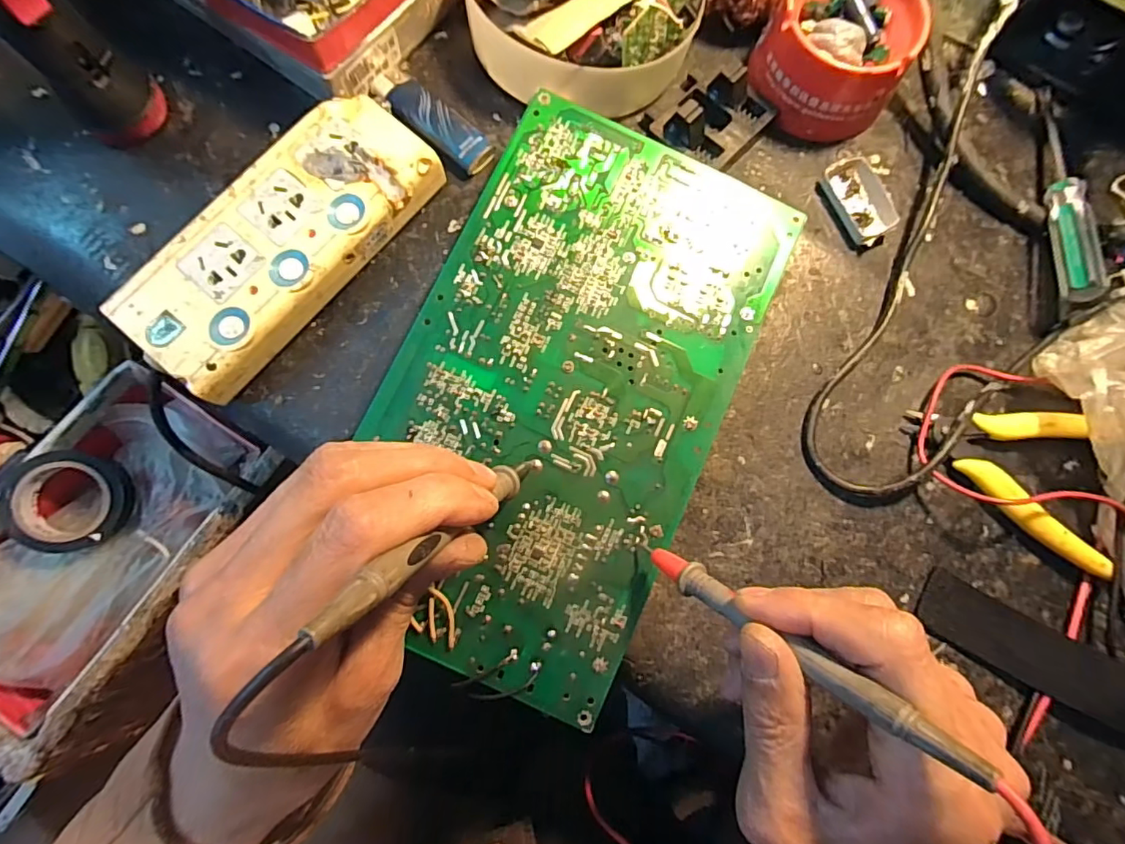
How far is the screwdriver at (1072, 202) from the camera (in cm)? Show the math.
Edge pixels: (1049, 92), (1086, 304)
Actual span across the view ≈ 12.5 cm
Span in pixels = √((1086 - 1049)² + (304 - 92)²) = 215 px
Focal length ≈ 540 px
Depth = focal length × actual span / span in pixels = 540 × 12.5 / 215 = 31.4 cm
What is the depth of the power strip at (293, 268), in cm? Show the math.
Edge pixels: (398, 119), (154, 365)
Actual span across the view ≈ 18.6 cm
Span in pixels = √((398 - 154)² + (365 - 119)²) = 346 px
Depth = focal length × actual span / span in pixels = 540 × 18.6 / 346 = 29.0 cm
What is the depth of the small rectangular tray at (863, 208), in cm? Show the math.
Edge pixels: (831, 163), (881, 242)
Actual span across the view ≈ 5.5 cm
Span in pixels = √((881 - 831)² + (242 - 163)²) = 93 px
Depth = focal length × actual span / span in pixels = 540 × 5.5 / 93 = 31.9 cm
